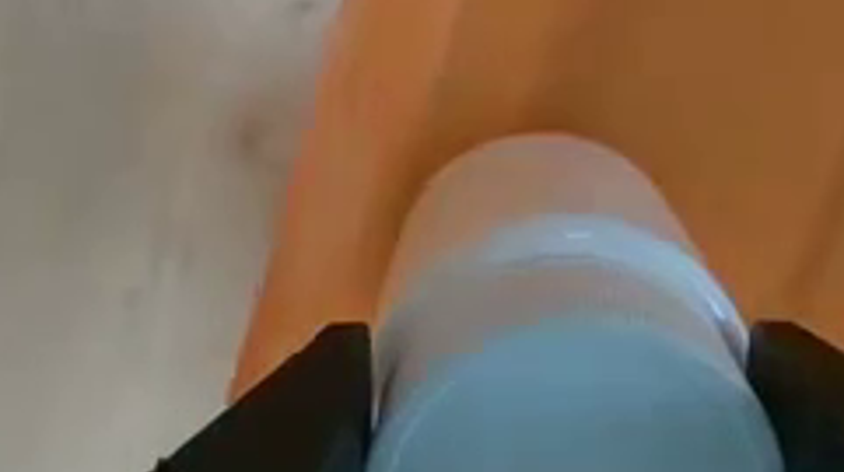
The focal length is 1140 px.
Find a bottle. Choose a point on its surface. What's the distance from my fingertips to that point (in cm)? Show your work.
Where the fingertips would meet: at (585, 394), depth: about 10.9 cm
Bottle: at (572, 428), depth: about 8.4 cm
Ahead = object depth - fingertip depth = 8.4 - 10.9 = -2.5 cm
Right of the fingertips: about -0.3 cm
Down from the fingertips: about -0.2 cm
Distance = sqrt(ahead^2 + right^2 + down^2) = sqrt((-2.5)^2 + (-0.3)^2 + (-0.2)^2) = 2.5 cm
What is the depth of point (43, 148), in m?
0.155
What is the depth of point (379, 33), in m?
0.153
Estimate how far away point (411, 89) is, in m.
0.155
